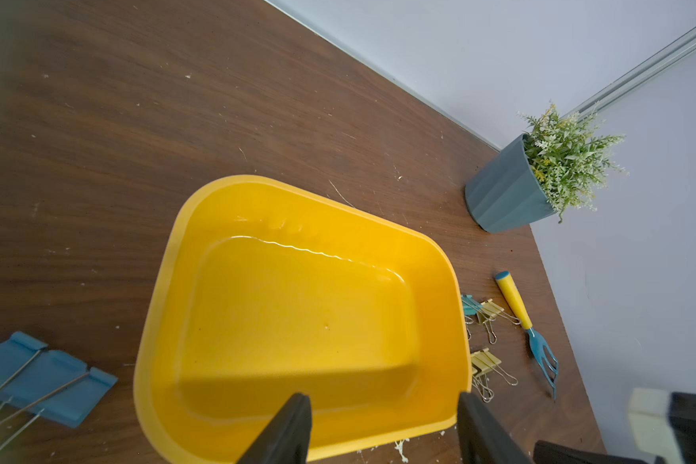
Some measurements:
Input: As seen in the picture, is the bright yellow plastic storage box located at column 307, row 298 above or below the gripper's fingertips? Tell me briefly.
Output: The bright yellow plastic storage box located at column 307, row 298 appears above the gripper's fingertips in the picture.
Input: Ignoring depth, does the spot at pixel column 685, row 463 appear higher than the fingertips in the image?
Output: No.
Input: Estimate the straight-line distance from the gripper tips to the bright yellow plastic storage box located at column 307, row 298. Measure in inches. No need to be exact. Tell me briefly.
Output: About 7 in.
